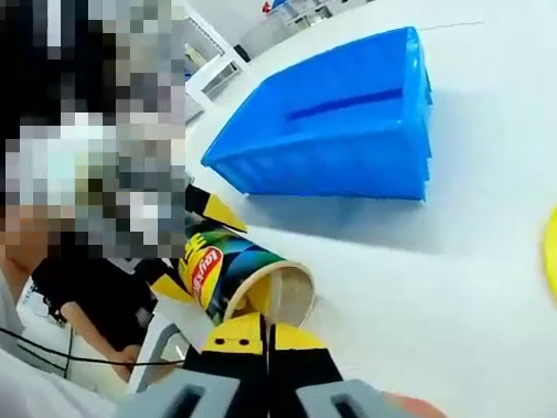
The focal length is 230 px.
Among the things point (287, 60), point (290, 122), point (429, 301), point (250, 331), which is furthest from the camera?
point (287, 60)

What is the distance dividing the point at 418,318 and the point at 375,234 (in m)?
0.069

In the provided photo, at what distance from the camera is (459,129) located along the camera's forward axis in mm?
149

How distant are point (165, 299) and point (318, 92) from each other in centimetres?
35.4

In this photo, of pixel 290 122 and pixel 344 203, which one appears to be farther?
pixel 290 122

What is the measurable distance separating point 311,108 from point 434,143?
189mm

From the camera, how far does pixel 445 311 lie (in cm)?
9.8

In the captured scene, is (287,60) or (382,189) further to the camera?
(287,60)

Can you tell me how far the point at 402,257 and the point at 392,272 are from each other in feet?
0.040

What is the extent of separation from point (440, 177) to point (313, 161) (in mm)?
100

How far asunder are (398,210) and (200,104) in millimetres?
1027

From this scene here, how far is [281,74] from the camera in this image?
281 millimetres

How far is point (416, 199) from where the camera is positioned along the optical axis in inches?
5.81

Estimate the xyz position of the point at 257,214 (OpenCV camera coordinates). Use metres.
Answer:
(-0.023, 0.006, 0.259)

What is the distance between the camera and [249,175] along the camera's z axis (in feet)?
0.783

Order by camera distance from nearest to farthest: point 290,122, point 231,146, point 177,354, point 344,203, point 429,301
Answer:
1. point 429,301
2. point 344,203
3. point 231,146
4. point 290,122
5. point 177,354

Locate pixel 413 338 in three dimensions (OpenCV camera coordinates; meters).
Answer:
(0.077, 0.074, 0.102)

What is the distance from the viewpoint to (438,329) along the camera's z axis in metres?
0.095

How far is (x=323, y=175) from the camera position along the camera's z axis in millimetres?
179

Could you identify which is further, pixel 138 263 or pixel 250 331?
pixel 138 263

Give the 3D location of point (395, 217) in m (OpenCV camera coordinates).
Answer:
(0.085, 0.007, 0.154)

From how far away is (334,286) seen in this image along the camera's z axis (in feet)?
0.511

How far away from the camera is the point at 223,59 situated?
3.259 ft
